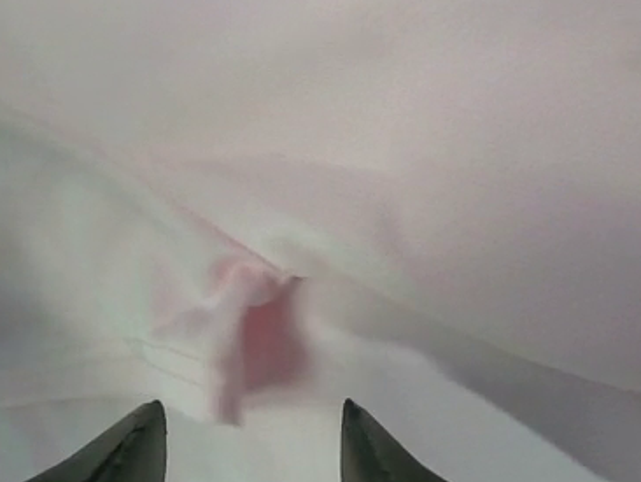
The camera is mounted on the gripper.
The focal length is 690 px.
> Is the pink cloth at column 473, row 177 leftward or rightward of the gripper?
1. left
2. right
2. right
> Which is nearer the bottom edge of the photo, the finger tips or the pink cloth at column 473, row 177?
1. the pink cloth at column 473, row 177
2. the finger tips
2. the finger tips
